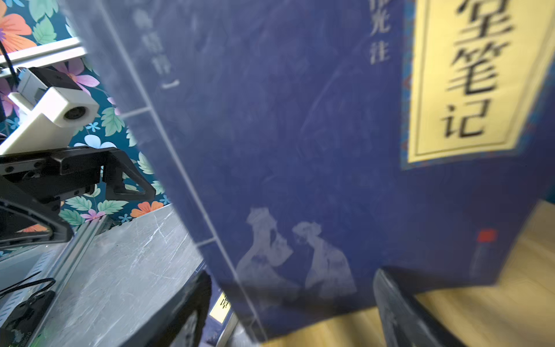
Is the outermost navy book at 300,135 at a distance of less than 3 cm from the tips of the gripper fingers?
Nope.

